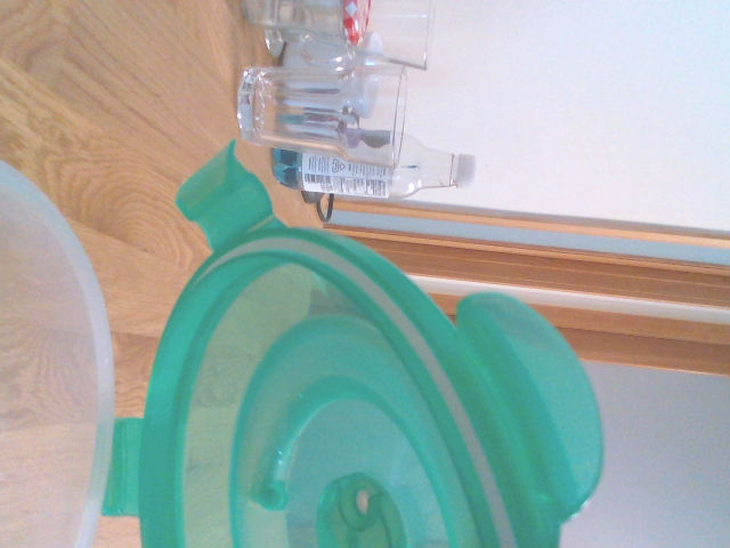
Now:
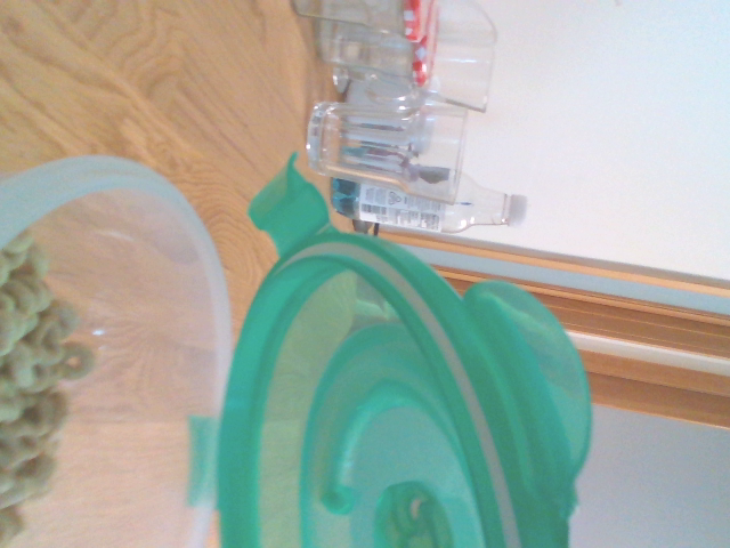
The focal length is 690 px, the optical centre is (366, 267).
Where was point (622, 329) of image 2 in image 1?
[591, 283]
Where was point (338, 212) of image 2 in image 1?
[281, 184]
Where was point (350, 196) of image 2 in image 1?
[293, 167]
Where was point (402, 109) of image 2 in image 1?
[338, 70]
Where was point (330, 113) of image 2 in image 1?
[261, 79]
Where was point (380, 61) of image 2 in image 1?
[311, 20]
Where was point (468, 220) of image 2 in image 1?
[415, 184]
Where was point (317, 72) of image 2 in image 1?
[245, 35]
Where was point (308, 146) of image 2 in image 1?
[239, 115]
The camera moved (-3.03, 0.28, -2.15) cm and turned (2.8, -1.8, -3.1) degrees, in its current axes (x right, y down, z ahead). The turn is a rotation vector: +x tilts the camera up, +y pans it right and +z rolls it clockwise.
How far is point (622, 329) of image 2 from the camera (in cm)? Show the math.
Match in image 1: (591, 283)
Lens distortion: small
With the camera's turn undone = (591, 283) rotated by (-2.8, 1.8, 3.1) degrees = (614, 330)
Disparity in x = 614 - 622 = -8 px, too small to triangulate
Depth ~ 216.6 cm
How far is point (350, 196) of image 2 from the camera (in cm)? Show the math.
Match in image 1: (293, 167)
Lens distortion: small
With the camera's turn undone = (293, 167) rotated by (-2.8, 1.8, 3.1) degrees = (320, 198)
Disparity in x = 320 - 350 = -30 px
Pixels from centre = 320 - 366 = -46 px
Depth = (focal length * move right - pixels from centre * move ahead) / disparity = (690 * (-3.03) - (-46) * (-2.15)) / (-30) = (-2090.7 - 98.9) / (-30) = -2189.6 / (-30) = 73.0 cm
